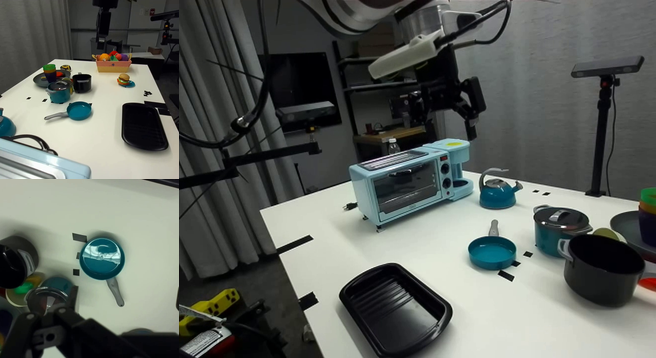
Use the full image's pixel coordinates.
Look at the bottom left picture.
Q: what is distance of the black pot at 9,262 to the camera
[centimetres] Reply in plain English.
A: The camera is 49.1cm from the black pot at 9,262.
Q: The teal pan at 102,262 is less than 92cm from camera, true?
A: Yes.
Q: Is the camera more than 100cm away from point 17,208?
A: No.
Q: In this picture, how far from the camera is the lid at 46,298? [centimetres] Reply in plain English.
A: 43.6cm.
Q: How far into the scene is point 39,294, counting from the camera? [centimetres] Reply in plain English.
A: I'd estimate 43.5cm.
